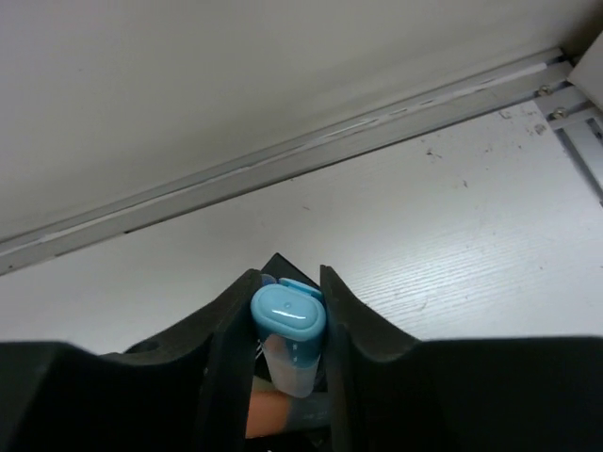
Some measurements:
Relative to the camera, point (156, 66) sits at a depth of 26 cm.
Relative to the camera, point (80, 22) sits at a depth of 22 cm.
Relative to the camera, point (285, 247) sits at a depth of 36 cm.
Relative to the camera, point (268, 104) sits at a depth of 34 cm.
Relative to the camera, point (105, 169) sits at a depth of 36 cm.
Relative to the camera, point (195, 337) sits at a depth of 8 cm.
